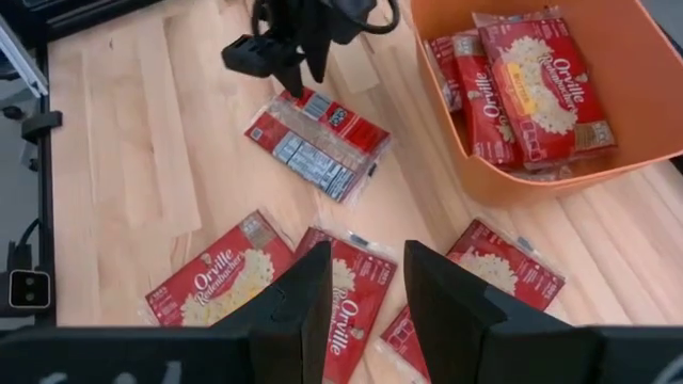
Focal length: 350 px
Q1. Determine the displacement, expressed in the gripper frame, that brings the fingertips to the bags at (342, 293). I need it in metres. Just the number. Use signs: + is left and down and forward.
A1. 0.009, 0.165, 0.202

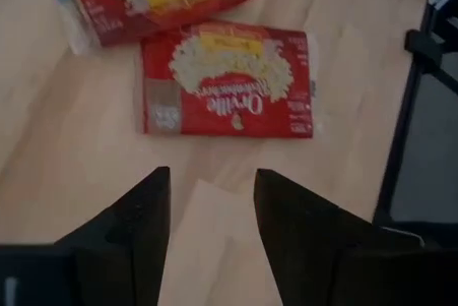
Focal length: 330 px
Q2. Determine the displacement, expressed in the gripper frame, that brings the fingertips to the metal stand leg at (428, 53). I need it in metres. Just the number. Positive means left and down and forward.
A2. -0.280, -0.004, 0.302

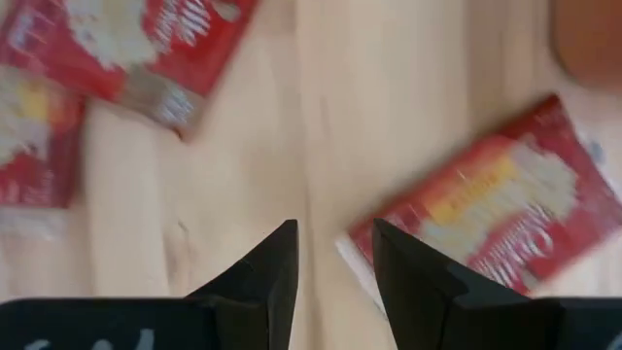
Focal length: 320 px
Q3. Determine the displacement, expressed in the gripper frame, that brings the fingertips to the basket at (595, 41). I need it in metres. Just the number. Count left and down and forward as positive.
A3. -0.152, -0.066, 0.098

